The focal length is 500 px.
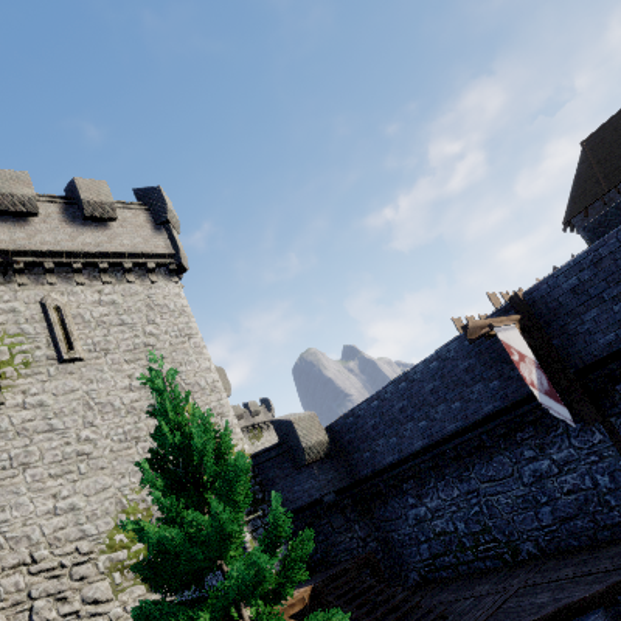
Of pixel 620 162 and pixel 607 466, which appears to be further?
pixel 620 162

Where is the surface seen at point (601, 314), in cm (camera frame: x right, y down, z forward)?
(734, 21, 1298)

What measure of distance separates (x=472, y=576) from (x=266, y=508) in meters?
7.46

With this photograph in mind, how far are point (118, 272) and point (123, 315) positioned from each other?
2104 millimetres

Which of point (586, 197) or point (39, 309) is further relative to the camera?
point (586, 197)

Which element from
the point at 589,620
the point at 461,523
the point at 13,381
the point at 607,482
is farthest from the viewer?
the point at 461,523

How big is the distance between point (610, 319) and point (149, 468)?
11.5 metres

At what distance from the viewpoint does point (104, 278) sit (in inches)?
766

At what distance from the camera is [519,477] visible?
15.0 m

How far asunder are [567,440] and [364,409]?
7.05 meters

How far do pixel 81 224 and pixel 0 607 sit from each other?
45.5 ft

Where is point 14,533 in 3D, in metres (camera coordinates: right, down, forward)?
(-8.27, 6.25, 12.83)

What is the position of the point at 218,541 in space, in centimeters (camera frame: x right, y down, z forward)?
(-147, 368, 740)

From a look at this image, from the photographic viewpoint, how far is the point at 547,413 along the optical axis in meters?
14.4

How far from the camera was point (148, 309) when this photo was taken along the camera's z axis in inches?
783

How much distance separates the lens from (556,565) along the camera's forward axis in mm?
12971

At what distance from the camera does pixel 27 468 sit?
1399 centimetres

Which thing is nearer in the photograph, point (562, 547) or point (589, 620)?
point (589, 620)

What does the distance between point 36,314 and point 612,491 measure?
61.4ft

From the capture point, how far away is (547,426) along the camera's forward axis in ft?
47.2

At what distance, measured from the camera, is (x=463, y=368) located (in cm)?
1570

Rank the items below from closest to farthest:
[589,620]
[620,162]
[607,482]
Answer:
[589,620] < [607,482] < [620,162]

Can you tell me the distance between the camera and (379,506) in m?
19.0
